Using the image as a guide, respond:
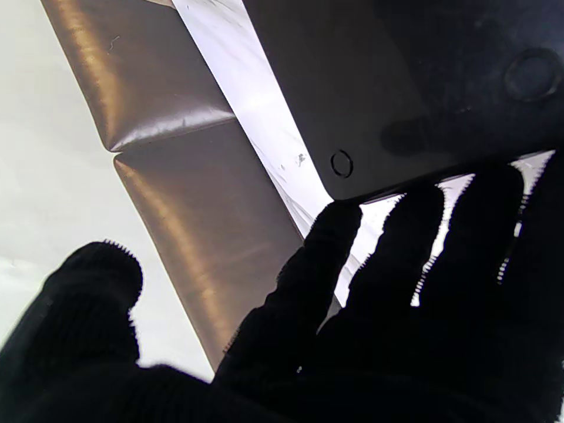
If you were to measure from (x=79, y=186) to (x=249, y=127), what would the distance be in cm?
22.9

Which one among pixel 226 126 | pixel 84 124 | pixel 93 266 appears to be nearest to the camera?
pixel 93 266

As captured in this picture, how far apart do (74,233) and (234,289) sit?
7.64 inches

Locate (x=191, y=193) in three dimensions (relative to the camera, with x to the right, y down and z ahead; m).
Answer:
(-0.120, -0.024, 0.449)

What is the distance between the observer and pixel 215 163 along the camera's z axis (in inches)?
18.74

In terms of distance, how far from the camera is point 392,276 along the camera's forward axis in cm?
8.5

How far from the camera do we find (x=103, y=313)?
0.219 ft

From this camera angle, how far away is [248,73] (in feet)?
1.33

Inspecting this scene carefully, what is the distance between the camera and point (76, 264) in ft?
0.25

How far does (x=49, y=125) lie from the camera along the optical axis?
1.374 ft

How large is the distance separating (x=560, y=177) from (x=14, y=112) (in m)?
0.52

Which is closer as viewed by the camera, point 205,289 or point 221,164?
point 205,289

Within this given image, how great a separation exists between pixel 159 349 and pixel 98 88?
34.8 cm

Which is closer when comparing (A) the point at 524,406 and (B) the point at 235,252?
(A) the point at 524,406

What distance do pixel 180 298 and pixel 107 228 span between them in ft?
0.39

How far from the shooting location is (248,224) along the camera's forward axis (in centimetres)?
46.1

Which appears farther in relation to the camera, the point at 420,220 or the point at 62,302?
the point at 420,220

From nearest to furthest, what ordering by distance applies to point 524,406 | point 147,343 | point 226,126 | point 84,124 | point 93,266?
1. point 524,406
2. point 93,266
3. point 147,343
4. point 84,124
5. point 226,126

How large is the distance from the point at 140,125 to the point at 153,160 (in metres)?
0.05

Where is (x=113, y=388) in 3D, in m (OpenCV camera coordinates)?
(-0.025, 0.026, 0.049)

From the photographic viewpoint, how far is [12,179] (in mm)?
386

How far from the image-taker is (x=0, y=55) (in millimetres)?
425

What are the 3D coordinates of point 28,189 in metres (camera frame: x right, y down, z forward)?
(-0.285, -0.024, 0.388)
